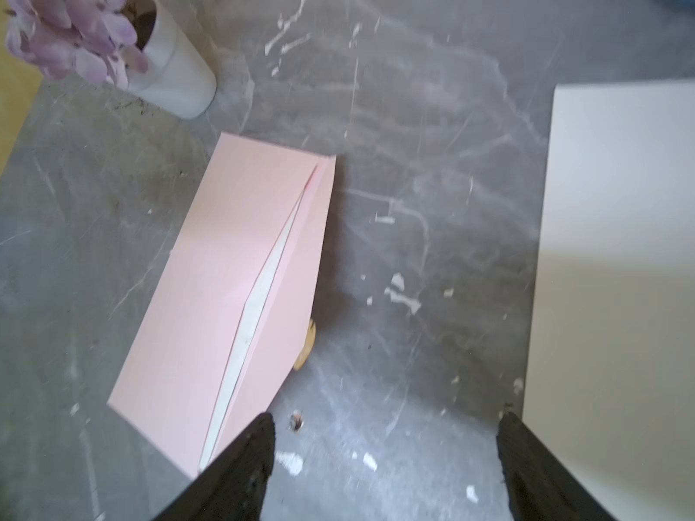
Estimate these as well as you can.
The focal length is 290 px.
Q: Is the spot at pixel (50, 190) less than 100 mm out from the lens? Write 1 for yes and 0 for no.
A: 0
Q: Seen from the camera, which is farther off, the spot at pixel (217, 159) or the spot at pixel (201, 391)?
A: spot at pixel (217, 159)
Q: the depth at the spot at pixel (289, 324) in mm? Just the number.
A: 201
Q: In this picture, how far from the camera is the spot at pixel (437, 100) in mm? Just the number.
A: 193
